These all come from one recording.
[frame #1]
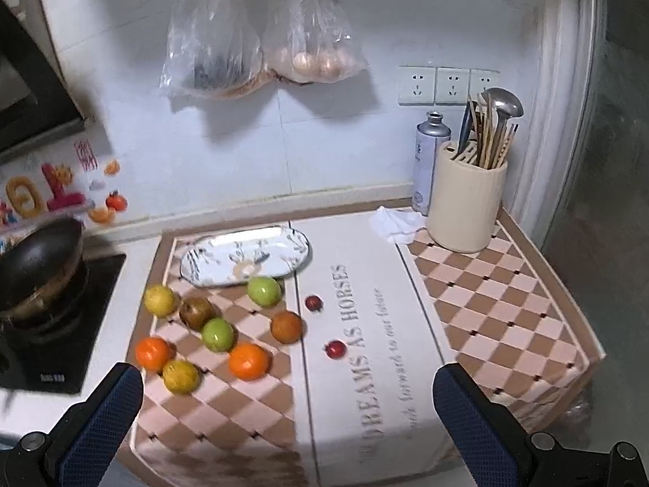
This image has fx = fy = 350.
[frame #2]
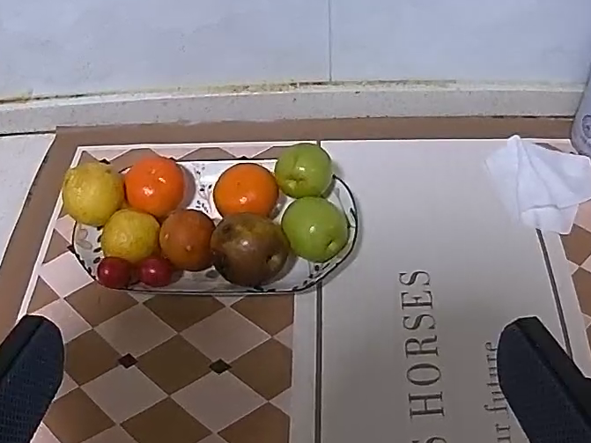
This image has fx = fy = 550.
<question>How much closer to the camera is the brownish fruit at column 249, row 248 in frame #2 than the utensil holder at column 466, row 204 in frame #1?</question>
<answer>17.3 centimetres</answer>
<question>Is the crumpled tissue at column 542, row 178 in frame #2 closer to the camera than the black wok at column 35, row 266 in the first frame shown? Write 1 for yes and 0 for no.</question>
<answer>1</answer>
